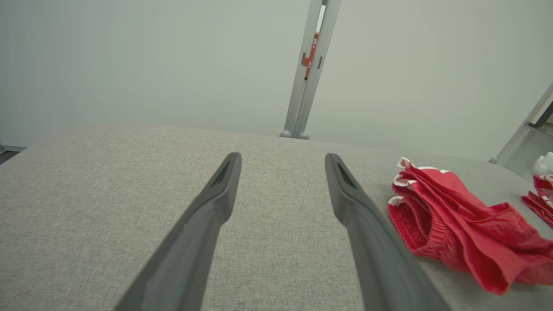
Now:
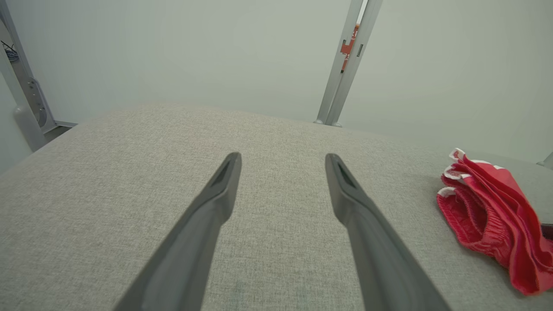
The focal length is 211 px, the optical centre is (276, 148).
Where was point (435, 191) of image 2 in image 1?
[386, 200]
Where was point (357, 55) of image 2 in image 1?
[318, 67]
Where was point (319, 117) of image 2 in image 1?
[285, 128]
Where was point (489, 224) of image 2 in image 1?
[433, 229]
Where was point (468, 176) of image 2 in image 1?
[415, 182]
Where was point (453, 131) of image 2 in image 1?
[412, 134]
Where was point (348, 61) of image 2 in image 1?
[309, 73]
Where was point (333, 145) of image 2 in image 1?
[291, 159]
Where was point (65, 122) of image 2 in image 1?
[14, 147]
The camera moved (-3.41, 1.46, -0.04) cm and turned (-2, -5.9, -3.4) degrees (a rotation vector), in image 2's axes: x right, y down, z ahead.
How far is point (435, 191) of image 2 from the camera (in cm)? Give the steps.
Match in image 1: (386, 200)
Lens distortion: small
Corrected for the turn = (386, 200) rotated by (2, 5.9, 3.4) degrees = (411, 203)
Parallax in x = 411 − 435 = -24 px
Pixels from centre = 411 − 276 = 135 px
Depth = (focal length × move right − pixels from centre × move ahead) / parallax = (211 × (-3.41) − 135 × (-0.04)) / (-24) = (-719.51 − (-5.4)) / (-24) = -714.11 / (-24) = 29.8 cm
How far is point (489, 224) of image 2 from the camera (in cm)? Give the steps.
Match in image 1: (433, 229)
Lens distortion: too large to triangulate
Estimated depth ≈ 19.6 cm
